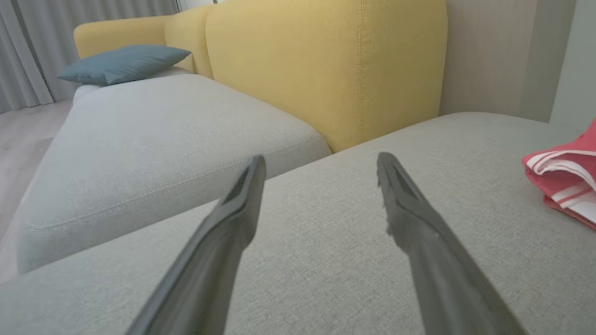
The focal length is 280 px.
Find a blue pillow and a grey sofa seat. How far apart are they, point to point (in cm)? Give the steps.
Blue pillow: pixel (129, 63), depth ≈ 135.0 cm
Grey sofa seat: pixel (323, 283), depth ≈ 21.4 cm
Offset across the image ≈ 103.5 cm
Depth offset = 135.0 − 21.4 = 113.6 cm
Distance = √(offset across the image² + depth offset²) = √(103.5² + 113.6²) = 153.7 cm
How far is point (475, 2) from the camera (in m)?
0.636
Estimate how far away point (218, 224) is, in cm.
7.3
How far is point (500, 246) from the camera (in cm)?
23.6
